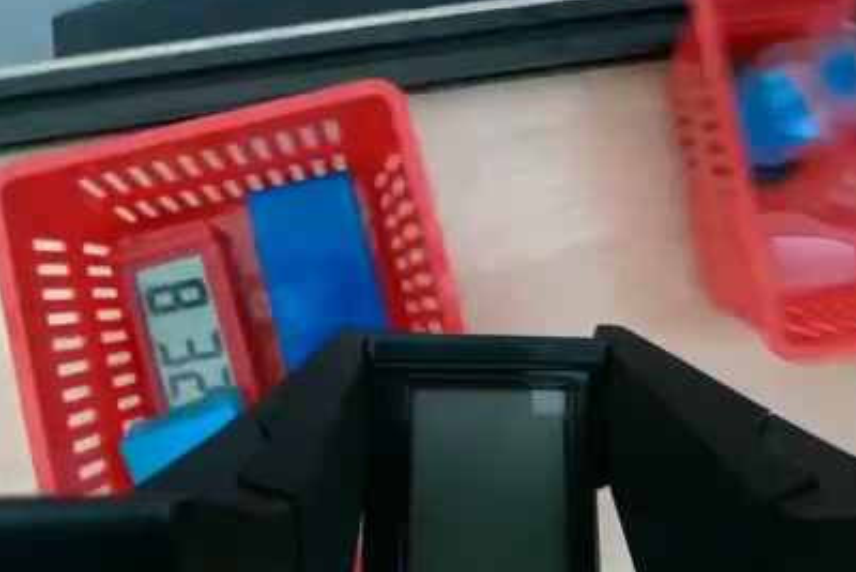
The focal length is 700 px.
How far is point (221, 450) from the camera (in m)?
0.07
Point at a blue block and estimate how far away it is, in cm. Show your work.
Location: (307, 215)
Edges: (267, 283), (371, 258)
Apparent span = √((371 - 267)² + (283 - 258)²) = 107 px
True span ≈ 3.3 cm
Depth = focal length × true span / apparent span = 700 × 3.3 / 107 = 21.6 cm
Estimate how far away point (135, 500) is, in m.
0.04
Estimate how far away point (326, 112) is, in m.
0.19
